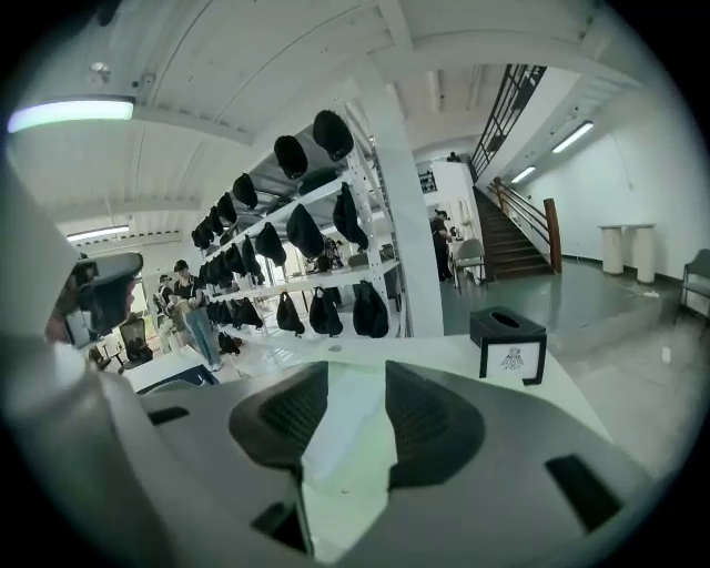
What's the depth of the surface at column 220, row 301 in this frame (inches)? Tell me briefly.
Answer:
From the viewpoint of this photo, the surface at column 220, row 301 is 54.6 inches away.
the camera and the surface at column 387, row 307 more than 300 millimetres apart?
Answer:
yes
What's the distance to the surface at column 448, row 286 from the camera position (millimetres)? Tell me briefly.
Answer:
The range from the camera to the surface at column 448, row 286 is 2812 millimetres.
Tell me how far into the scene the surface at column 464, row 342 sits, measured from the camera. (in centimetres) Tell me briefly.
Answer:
Measured from the camera, the surface at column 464, row 342 is 46.8 centimetres away.
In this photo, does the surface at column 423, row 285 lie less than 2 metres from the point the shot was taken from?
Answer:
yes
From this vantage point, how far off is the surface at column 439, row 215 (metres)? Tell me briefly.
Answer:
The estimated depth of the surface at column 439, row 215 from the camera is 2.901 metres.
